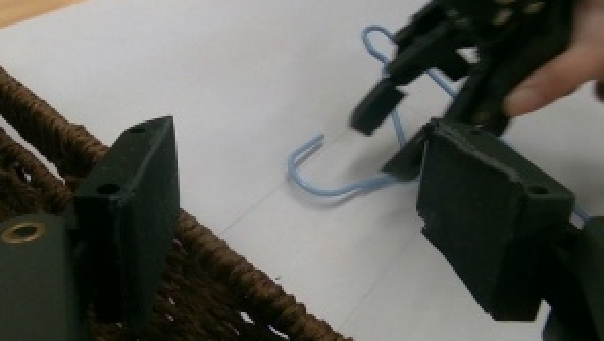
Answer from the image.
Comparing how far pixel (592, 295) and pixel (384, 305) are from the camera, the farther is pixel (384, 305).
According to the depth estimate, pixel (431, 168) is 110 millimetres from the camera.
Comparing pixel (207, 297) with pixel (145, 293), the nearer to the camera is pixel (145, 293).
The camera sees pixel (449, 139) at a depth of 102 millimetres.
